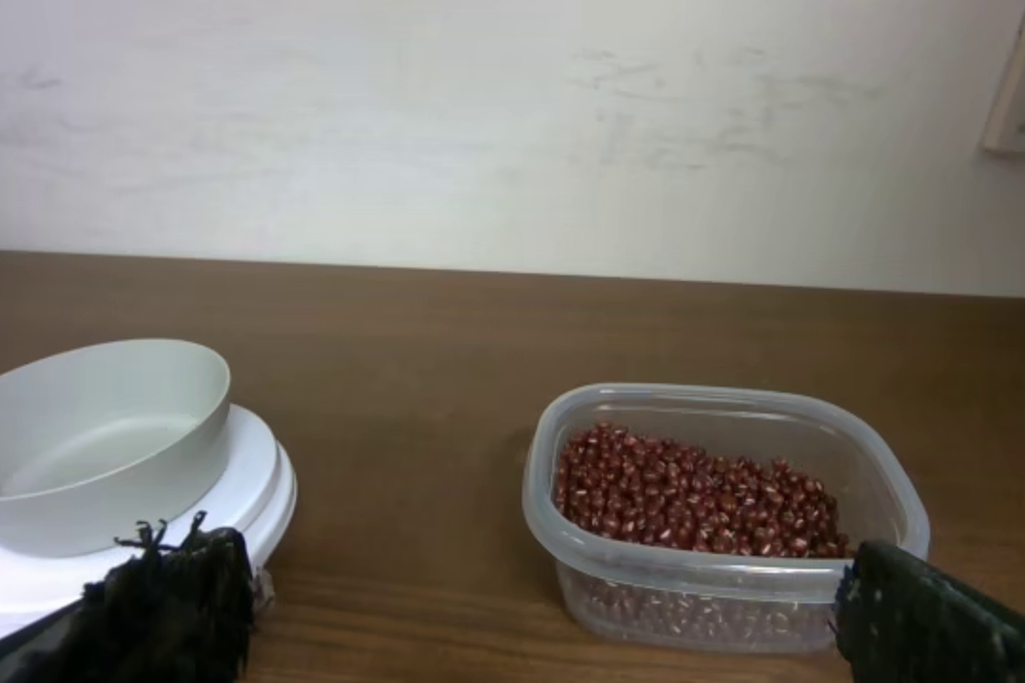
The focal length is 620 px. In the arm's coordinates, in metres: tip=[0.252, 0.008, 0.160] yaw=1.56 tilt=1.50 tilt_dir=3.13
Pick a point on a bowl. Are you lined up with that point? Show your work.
Bowl: at (90, 454)
Spot straight below the gripper: below the picture
Error right in the picture ≈ -0.238 m
Error up in the picture ≈ 0.177 m
Picture right, in the arm's axes = (cos(yaw), sin(yaw)) = (cos(1.56), sin(1.56)) = (0.011, 1.000)
Picture up, in the arm's axes = (-sin(yaw), cos(yaw)) = (-1.000, 0.011)
Move = error right × picture right + error up × picture up = -0.238 × (0.011, 1.000) + 0.177 × (-1.000, 0.011) = (-0.180, -0.236) m
New position = tip + move = (0.252, 0.008) + (-0.180, -0.236) = (0.072, -0.228) m
Length of the move = √((-0.180)² + (-0.236)²) = 0.297 m
Lined up (within 0.02 m)? 0.297 ≥ 0.02, so no
